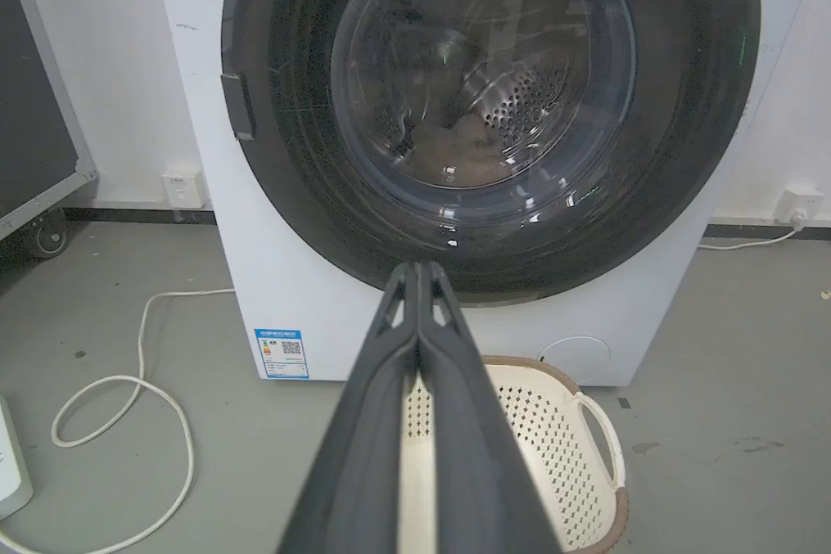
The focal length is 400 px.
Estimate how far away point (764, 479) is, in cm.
55.8
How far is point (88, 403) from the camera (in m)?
0.63
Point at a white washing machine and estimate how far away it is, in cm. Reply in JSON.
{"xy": [479, 117], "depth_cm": 45.7}
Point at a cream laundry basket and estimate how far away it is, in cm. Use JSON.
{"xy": [544, 403], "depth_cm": 54.5}
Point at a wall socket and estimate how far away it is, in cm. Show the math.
Location: (803, 199)
Edges: (780, 197), (815, 215)
Size in pixels = sqrt((815 - 780)^2 + (215 - 197)^2) = 39 px
Physical size ≈ 11.0 cm
Depth = focal length * physical size / size in pixels = 400 * 11.0 / 39 = 112.8 cm
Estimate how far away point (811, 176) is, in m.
1.03
